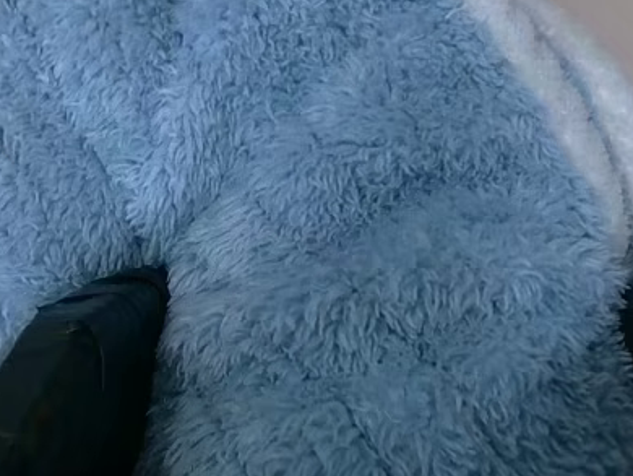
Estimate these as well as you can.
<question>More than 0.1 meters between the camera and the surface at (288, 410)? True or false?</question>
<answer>false</answer>
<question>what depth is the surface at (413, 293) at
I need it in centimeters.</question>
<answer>Depth: 8 centimeters.</answer>
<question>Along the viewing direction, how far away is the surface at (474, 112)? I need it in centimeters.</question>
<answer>About 9 centimeters.</answer>
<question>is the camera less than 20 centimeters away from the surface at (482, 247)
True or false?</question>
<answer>true</answer>
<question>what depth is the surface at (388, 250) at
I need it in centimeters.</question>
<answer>Its depth is about 8 centimeters.</answer>
